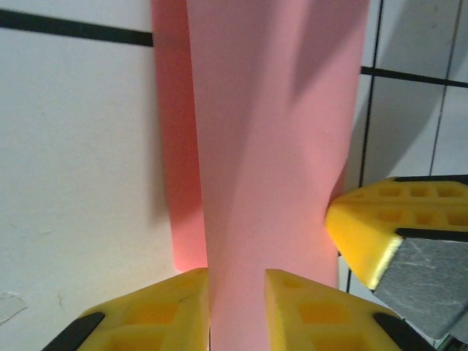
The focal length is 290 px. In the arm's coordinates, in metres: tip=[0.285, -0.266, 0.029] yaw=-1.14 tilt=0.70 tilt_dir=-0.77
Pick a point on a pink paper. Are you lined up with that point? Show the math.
Pink paper: pixel (275, 62)
Where the gripper would land if lowered vertically: (209, 262)
Error right in the image: about 0.032 m
Error up in the image: about 0.072 m
Image right, in the arm's axes = (cos(yaw), sin(yaw)) = (cos(-1.14), sin(-1.14)) = (0.418, -0.909)
Image up, in the arm's axes = (-sin(yaw), cos(yaw)) = (0.909, 0.418)
Move = error right * image right + error up * image up = 0.032 * (0.418, -0.909) + 0.072 * (0.909, 0.418) = (0.079, 0.001) m
Goal = tip + move = (0.285, -0.266) + (0.079, 0.001) = (0.364, -0.265) m
Length of the move = sqrt(0.079^2 + 0.001^2) = 0.079 m
Lined up (within 0.02 m)? 0.079 >= 0.02, so no
